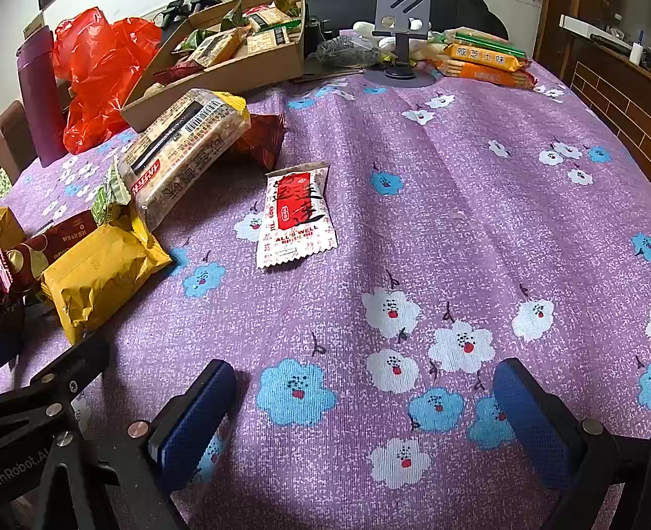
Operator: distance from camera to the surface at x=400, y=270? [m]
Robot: Approximately 0.136m
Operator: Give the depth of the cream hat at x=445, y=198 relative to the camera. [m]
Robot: Not found
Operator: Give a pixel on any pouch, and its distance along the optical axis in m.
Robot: x=98, y=274, 0.125m
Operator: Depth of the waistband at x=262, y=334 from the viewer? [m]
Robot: No waistband visible
